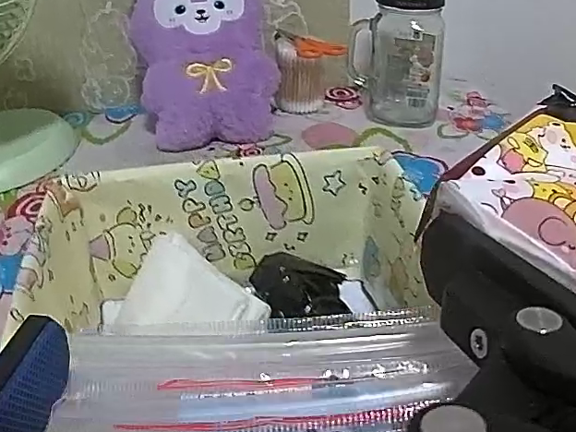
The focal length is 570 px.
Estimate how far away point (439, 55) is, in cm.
57.0
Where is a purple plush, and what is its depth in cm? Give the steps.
Position in the image: (198, 20)
Edges: (141, 56), (261, 35)
Size in pixels = √((261 − 141)² + (56 − 35)²) = 122 px
Real size ≈ 12.4 cm
Distance = focal length × real size / size in pixels = 570 × 12.4 / 122 = 57.9 cm
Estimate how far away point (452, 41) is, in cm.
71.7
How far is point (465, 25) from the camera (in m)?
0.711
